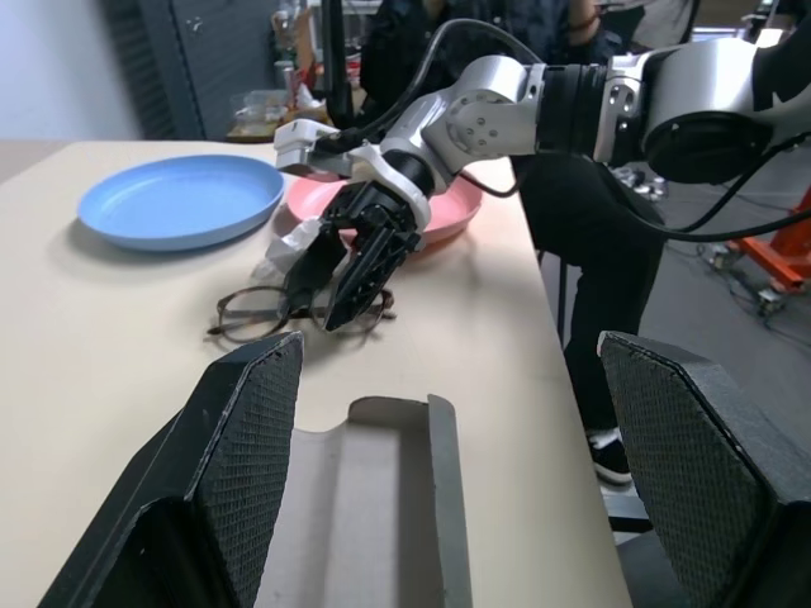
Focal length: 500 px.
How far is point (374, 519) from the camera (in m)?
0.235
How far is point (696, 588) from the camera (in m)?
0.070
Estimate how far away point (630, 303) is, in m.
0.931
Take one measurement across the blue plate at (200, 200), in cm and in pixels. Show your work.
Real size ≈ 19.0 cm
Edge pixels: (80, 218), (283, 189)
Size in pixels = √((283 − 80)² + (218 − 189)²) = 205 px
